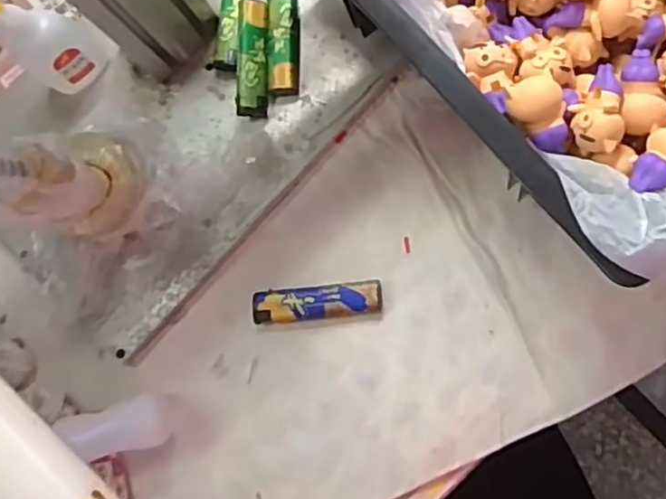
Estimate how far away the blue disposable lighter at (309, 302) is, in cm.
43.3
